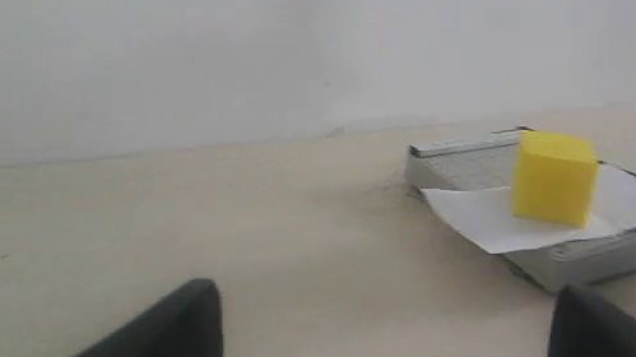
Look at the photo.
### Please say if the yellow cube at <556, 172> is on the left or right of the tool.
right

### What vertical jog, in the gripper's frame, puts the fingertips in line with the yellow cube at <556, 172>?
down by 10.4 centimeters

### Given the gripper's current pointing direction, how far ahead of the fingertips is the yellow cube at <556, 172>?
38.8 centimeters

